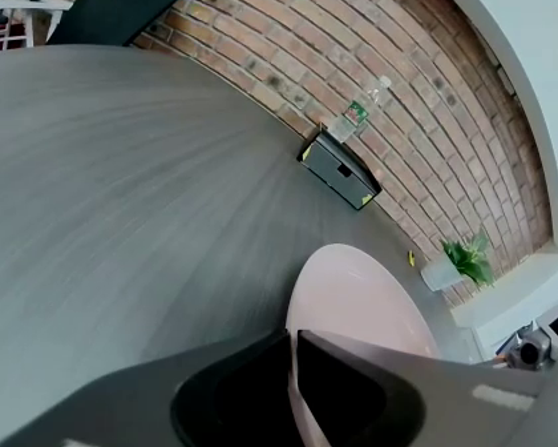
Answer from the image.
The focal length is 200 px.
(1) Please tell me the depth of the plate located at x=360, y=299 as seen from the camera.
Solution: roughly 0.206 m
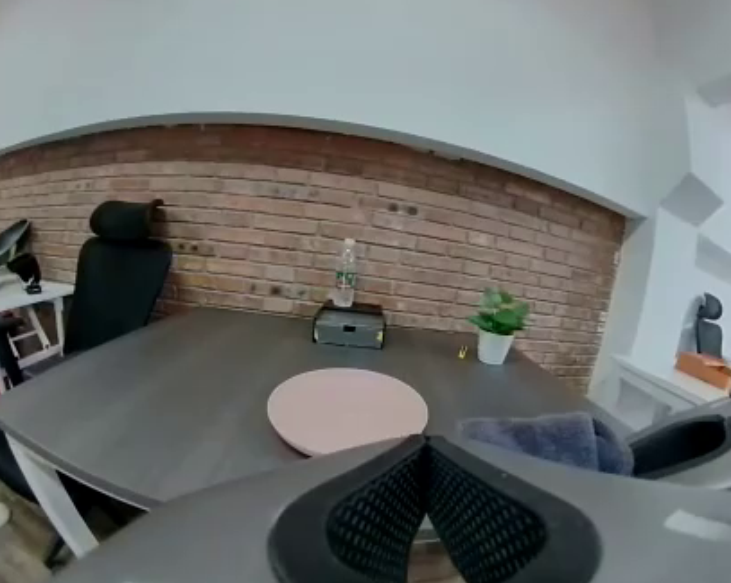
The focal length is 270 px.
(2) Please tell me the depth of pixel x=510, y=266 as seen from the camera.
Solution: roughly 0.982 m
